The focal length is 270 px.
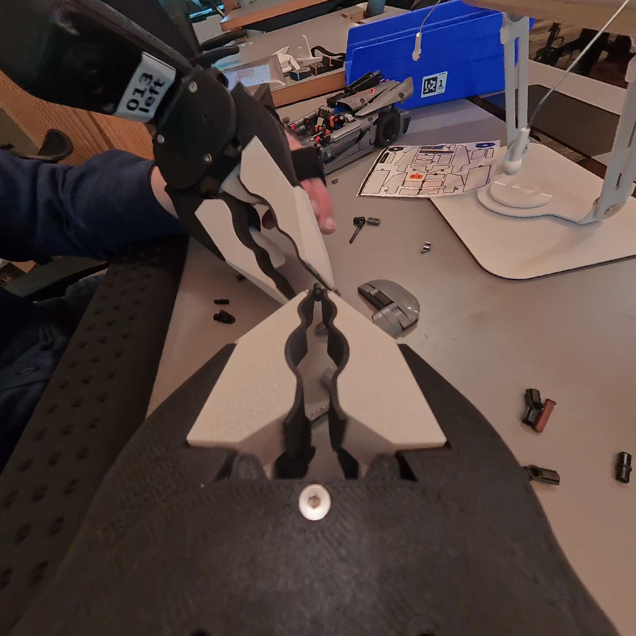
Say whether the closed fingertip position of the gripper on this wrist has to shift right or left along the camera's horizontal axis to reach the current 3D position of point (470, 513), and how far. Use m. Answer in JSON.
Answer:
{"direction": "right", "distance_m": 0.027}

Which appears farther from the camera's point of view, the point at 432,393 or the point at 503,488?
the point at 432,393

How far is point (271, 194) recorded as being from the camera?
16.7 centimetres

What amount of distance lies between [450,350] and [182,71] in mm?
266

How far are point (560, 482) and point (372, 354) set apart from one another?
160 mm

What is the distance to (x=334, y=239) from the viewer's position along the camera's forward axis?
325 mm

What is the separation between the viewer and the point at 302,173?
0.196m

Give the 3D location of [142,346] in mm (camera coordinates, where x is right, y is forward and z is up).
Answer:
(-169, 258, -27)

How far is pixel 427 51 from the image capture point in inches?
17.26

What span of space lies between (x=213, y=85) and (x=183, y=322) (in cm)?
20.9

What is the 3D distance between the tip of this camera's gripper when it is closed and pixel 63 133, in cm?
70.6

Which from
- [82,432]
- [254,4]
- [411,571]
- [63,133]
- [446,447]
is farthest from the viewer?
[254,4]

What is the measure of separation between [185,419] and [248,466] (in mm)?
22

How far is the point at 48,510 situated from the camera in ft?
0.582

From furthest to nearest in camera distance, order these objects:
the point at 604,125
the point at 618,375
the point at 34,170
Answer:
the point at 604,125
the point at 34,170
the point at 618,375

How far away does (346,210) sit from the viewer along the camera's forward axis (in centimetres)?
35.5

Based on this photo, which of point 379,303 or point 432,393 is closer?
point 432,393

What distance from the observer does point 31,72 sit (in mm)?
110

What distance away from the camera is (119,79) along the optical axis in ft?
0.451

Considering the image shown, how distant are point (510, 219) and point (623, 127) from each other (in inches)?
4.01

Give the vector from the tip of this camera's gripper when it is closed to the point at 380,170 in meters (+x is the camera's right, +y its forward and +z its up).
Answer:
(0.091, 0.238, 0.200)

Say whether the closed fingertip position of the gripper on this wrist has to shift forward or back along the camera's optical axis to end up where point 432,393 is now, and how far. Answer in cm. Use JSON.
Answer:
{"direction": "back", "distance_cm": 7.6}

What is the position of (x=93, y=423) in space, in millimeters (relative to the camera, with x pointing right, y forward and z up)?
(-178, 212, -84)

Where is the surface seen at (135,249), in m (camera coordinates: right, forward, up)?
(-0.241, 0.354, 0.091)

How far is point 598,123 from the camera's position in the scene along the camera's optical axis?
14.31 inches

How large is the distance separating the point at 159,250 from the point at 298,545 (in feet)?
1.261

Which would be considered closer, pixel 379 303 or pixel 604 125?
pixel 379 303
